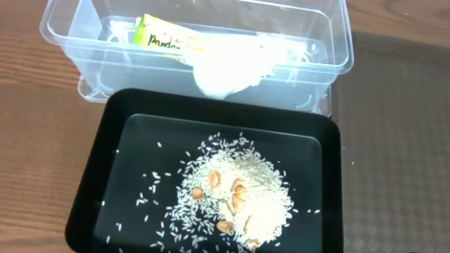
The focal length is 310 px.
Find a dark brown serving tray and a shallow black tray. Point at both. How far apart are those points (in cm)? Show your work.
Dark brown serving tray: pixel (447, 199), depth ≈ 39.7 cm
Shallow black tray: pixel (147, 118), depth ≈ 38.4 cm
Gap across the image ≈ 39.3 cm
Depth gap = 39.7 − 38.4 = 1.3 cm
Distance = √(gap across the image² + depth gap²) = √(39.3² + 1.3²) = 39.3 cm
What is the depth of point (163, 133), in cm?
38.0
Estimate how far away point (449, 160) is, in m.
0.42
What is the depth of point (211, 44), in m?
0.40
